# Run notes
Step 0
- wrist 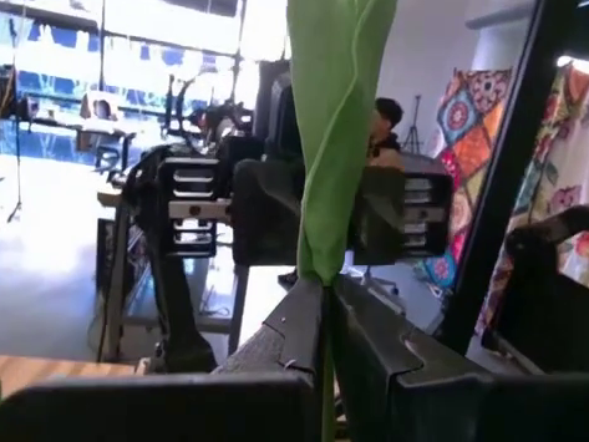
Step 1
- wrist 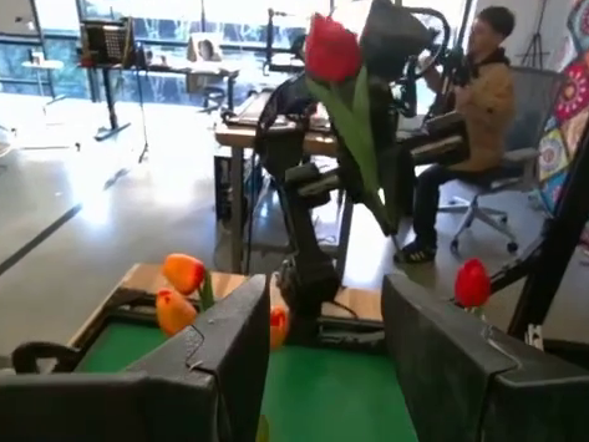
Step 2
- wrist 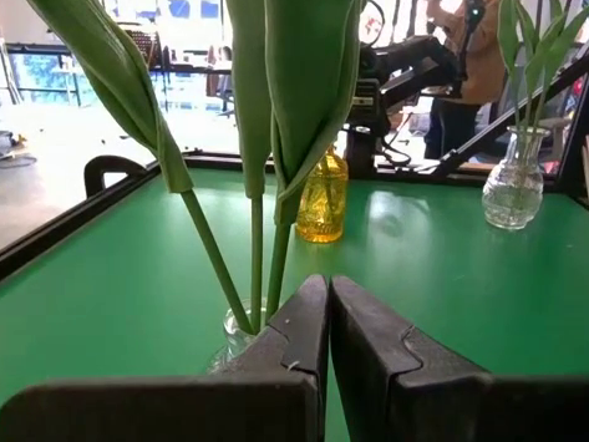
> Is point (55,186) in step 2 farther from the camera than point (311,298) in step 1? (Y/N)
Y
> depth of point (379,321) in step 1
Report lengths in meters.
0.76
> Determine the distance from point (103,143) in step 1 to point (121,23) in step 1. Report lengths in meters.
1.22
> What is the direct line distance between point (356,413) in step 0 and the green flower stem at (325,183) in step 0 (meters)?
0.06
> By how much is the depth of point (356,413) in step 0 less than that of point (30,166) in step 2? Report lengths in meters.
3.40
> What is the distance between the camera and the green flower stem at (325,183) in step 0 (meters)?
0.11
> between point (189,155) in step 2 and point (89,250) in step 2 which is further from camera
point (189,155) in step 2
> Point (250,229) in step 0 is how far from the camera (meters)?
0.22
